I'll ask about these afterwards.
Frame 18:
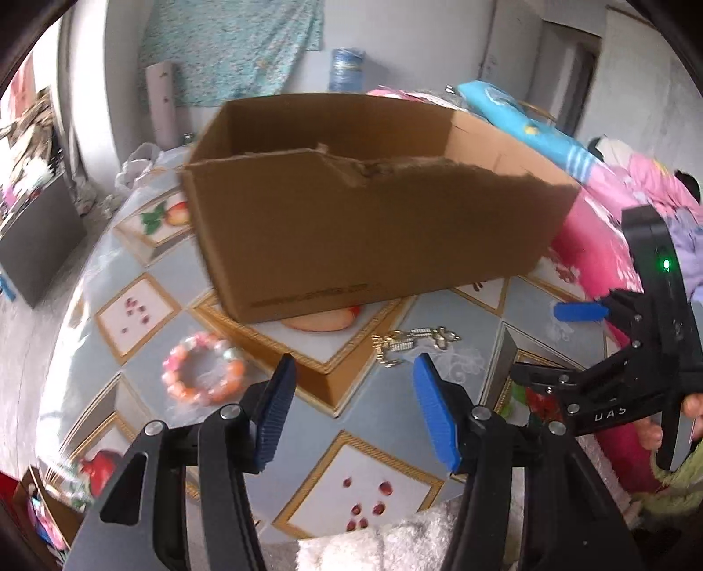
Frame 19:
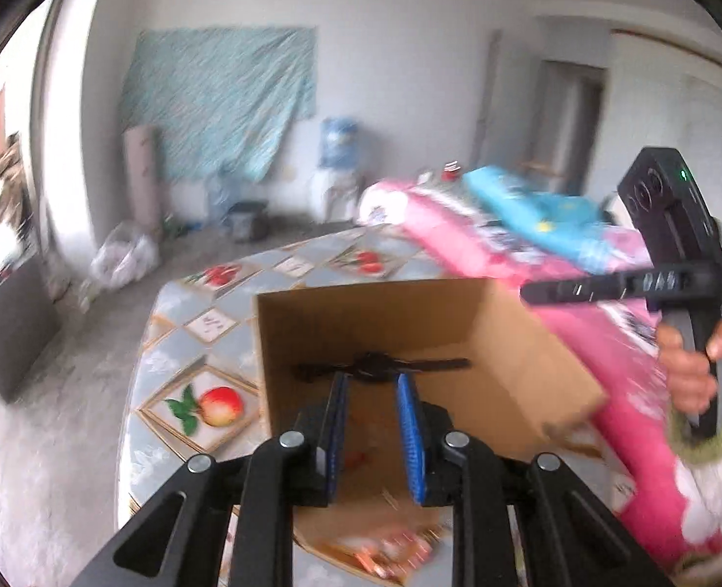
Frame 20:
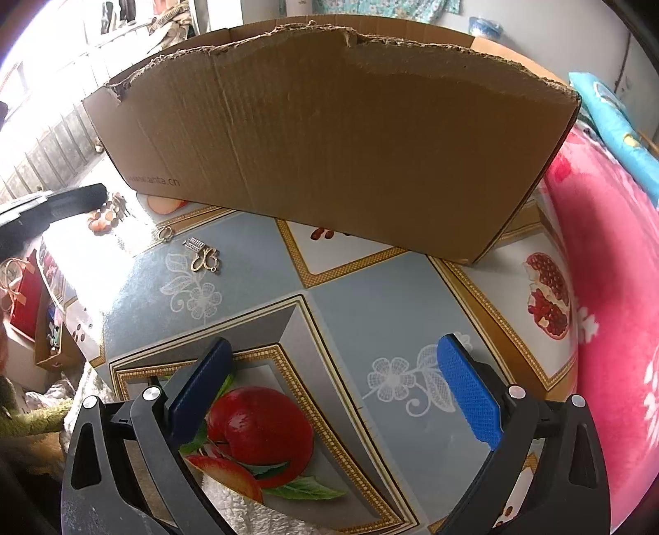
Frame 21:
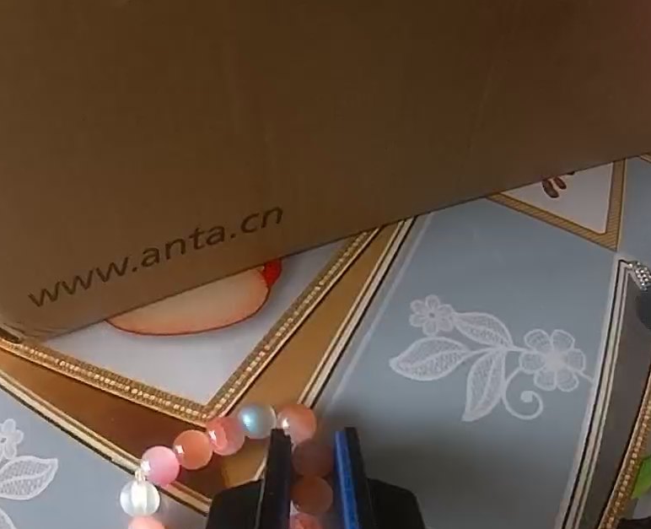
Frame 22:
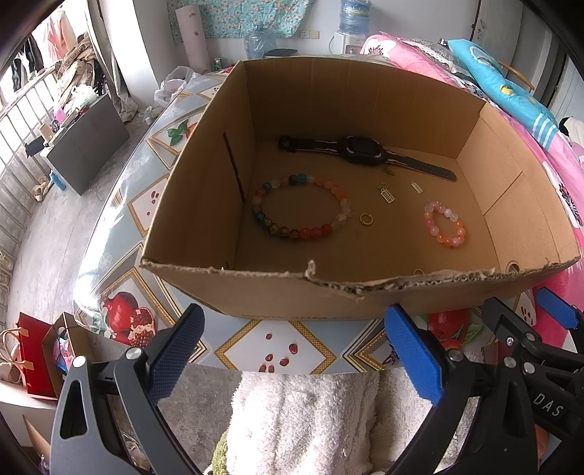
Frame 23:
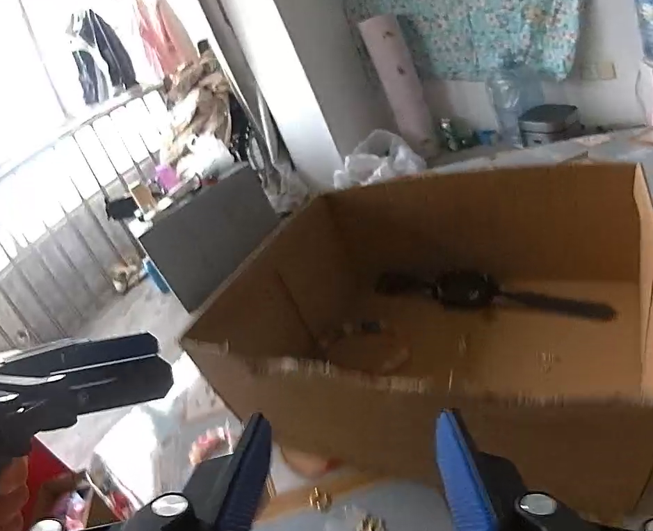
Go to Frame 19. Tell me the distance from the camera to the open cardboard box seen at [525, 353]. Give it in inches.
12.9
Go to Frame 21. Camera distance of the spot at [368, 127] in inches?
5.4
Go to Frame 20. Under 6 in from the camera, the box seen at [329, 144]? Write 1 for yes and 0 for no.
1
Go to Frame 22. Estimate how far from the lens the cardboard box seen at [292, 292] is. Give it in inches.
3.3
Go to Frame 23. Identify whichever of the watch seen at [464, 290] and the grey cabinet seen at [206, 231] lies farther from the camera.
grey cabinet
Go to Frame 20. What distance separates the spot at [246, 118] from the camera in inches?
3.1
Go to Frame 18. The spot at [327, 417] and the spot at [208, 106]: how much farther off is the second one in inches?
56.8
